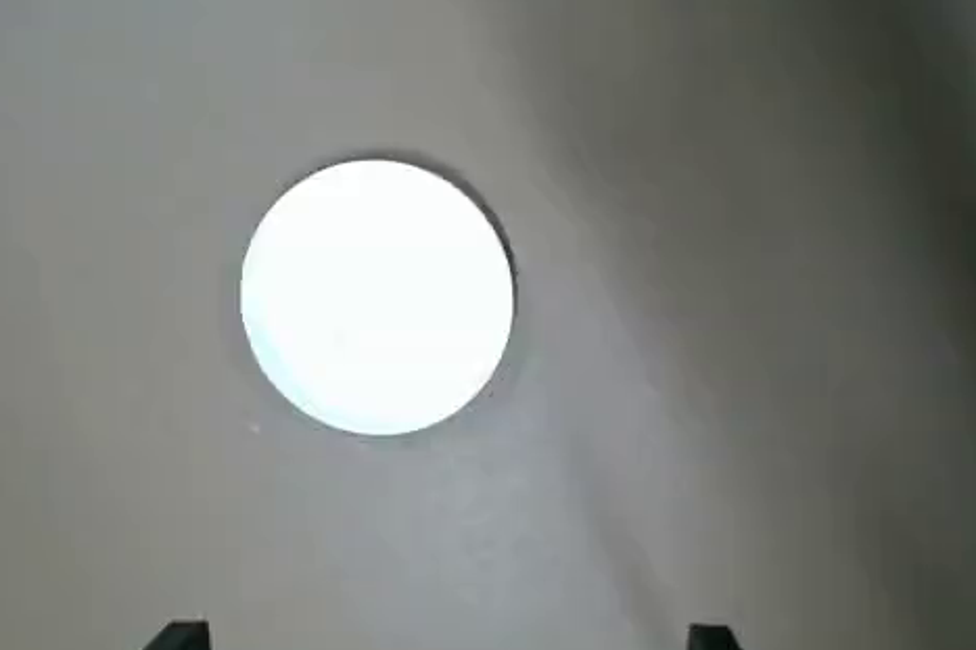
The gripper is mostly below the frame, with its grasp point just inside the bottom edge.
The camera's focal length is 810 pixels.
The axial distance from the jaws to the white disc @ (377, 295) is 413 mm.
The planar move that aligns the end effector with the white disc @ (377, 295) is 81 mm left and 54 mm up.
